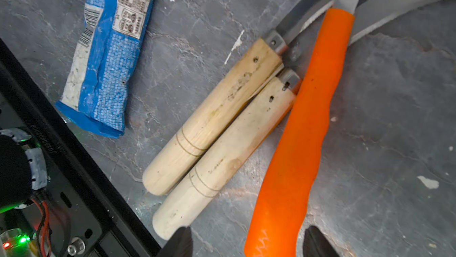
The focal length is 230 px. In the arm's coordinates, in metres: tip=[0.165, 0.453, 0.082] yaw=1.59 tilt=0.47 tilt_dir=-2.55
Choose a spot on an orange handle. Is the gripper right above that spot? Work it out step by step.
Orange handle: at (282, 201)
Going straight down, the gripper lands at: (265, 203)
Error right in the picture ≈ 0.009 m
Error up in the picture ≈ 0.002 m
Picture right, in the arm's axes = (cos(yaw), sin(yaw)) = (cos(1.59), sin(1.59)) = (-0.019, 1.000)
Picture up, in the arm's axes = (-sin(yaw), cos(yaw)) = (-1.000, -0.019)
Move = error right · picture right + error up · picture up = 0.009 · (-0.019, 1.000) + 0.002 · (-1.000, -0.019) = (-0.002, 0.009) m
Target = tip + move = (0.165, 0.453) + (-0.002, 0.009) = (0.163, 0.462) m
Distance to move = √((-0.002)² + 0.009²) = 0.009 m
Lined up (within 0.02 m)? 0.009 < 0.02, so yes
